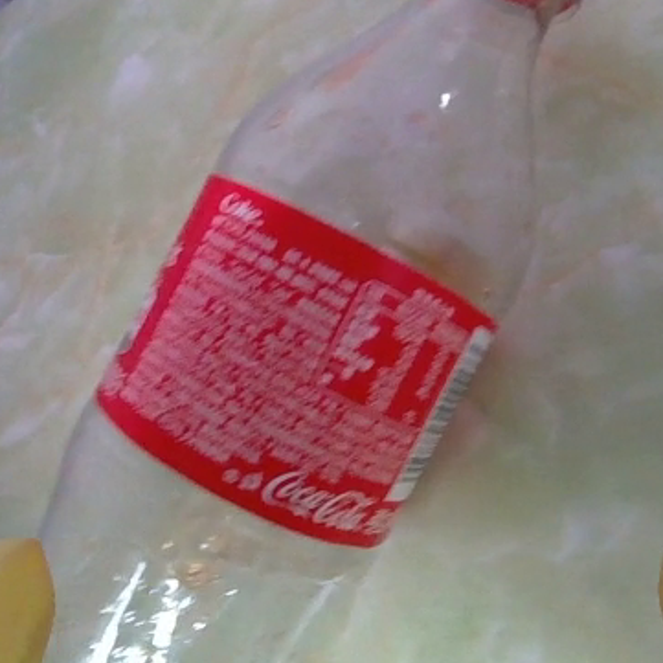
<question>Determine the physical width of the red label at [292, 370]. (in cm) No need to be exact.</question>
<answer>6 cm</answer>
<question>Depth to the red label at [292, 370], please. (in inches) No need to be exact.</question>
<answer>4 in</answer>
